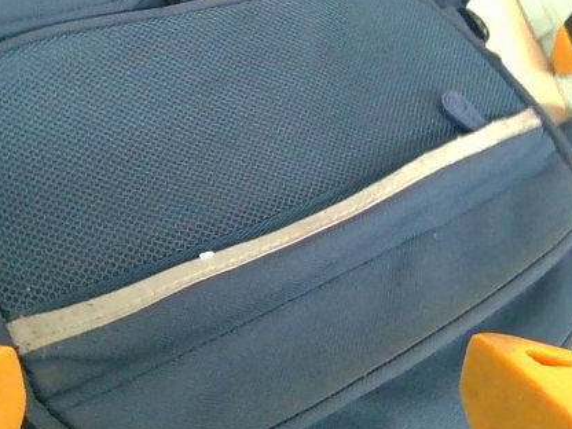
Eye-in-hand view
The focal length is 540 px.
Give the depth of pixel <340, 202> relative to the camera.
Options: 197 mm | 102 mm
197 mm
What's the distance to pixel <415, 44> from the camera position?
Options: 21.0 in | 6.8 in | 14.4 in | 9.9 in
9.9 in
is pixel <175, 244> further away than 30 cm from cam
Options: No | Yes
No
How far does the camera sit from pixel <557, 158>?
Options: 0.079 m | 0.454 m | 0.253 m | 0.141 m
0.253 m
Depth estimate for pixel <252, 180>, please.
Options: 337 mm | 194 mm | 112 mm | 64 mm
194 mm
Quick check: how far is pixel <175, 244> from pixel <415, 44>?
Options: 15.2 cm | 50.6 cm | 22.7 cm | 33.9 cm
15.2 cm
